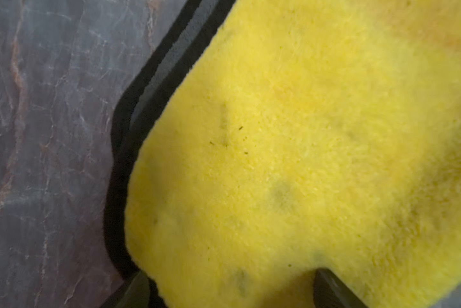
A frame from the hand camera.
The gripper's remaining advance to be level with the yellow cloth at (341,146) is 18 mm.
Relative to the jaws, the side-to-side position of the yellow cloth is 44 mm to the right.
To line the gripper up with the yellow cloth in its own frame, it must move 53 mm up.
